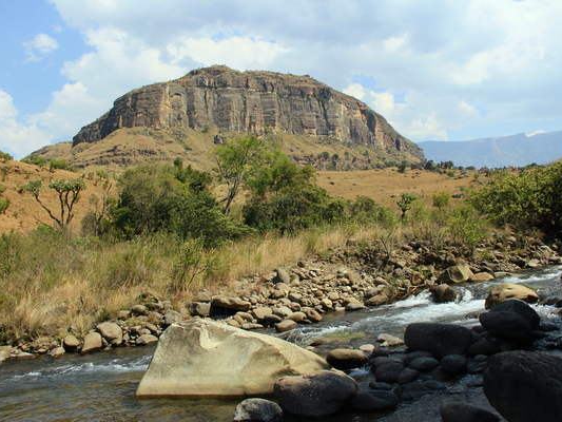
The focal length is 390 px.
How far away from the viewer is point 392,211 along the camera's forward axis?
18836 mm

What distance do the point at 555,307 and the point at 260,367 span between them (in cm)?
629

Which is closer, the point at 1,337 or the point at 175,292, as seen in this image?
the point at 1,337

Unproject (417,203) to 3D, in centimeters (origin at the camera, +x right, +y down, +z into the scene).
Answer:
(721, -42, 2045)

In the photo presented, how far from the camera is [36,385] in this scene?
617cm

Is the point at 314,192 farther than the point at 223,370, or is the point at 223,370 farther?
the point at 314,192

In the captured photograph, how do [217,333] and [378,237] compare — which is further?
[378,237]

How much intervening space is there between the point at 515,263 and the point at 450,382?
11345 millimetres

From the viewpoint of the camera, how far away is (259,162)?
2120 centimetres

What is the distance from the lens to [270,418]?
4.54 m

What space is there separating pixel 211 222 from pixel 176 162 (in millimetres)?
15211

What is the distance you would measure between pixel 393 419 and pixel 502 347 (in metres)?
2.51

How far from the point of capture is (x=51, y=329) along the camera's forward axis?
841 cm

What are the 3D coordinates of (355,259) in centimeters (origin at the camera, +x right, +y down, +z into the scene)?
(266, 171, 1371)

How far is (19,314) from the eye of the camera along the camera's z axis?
8382 mm

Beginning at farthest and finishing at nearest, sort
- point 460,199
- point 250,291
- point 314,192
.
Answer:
point 460,199 → point 314,192 → point 250,291

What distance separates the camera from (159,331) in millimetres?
8910

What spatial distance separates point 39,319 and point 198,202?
684 cm

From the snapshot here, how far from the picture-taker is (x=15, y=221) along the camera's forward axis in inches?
847

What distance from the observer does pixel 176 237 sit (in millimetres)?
13010

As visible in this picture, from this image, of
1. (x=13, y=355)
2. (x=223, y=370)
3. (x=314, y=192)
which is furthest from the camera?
(x=314, y=192)

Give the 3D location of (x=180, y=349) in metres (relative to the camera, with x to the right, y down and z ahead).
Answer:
(-1.52, 2.10, 5.84)

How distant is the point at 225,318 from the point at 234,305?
43cm
